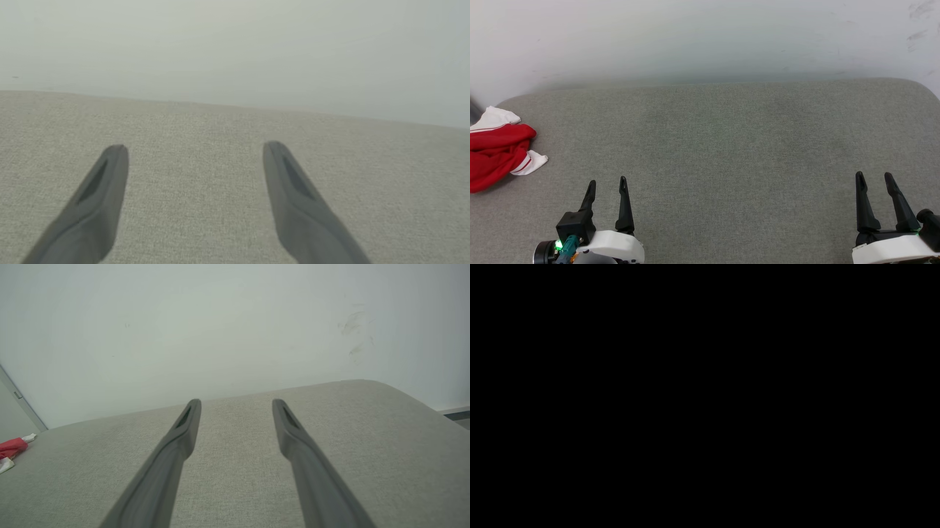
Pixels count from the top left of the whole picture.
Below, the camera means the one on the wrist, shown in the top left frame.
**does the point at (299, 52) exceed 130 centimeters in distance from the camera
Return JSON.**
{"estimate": false}

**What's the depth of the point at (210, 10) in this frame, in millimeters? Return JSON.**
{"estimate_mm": 595}

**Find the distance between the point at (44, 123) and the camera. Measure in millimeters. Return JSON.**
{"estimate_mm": 387}

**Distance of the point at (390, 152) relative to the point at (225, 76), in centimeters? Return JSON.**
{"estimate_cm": 34.2}

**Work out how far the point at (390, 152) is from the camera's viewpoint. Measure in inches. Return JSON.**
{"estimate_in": 16.3}

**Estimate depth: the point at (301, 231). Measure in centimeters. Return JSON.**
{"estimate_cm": 7.6}

